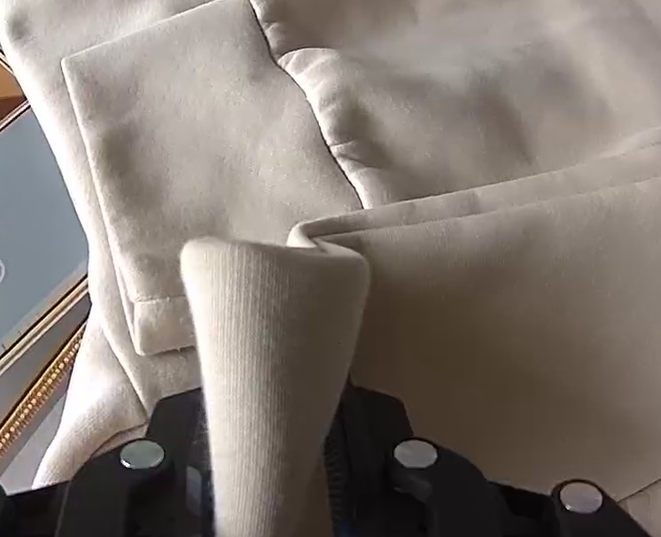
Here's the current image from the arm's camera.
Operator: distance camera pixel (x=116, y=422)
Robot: Close to 12.0 cm.
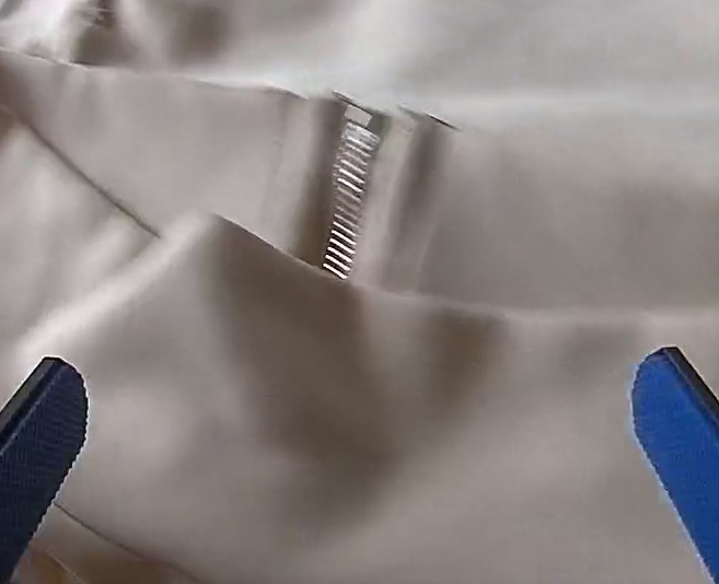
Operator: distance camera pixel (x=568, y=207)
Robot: Close to 17.2 cm.
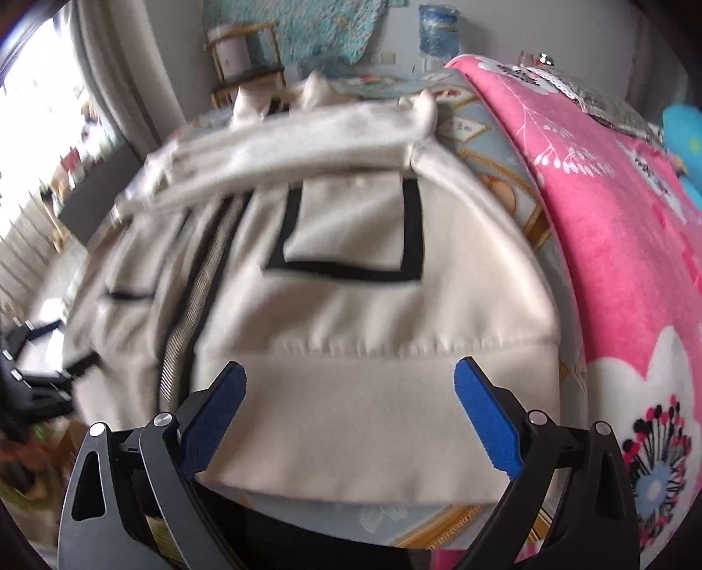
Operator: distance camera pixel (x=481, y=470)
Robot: Close to 10.6 cm.
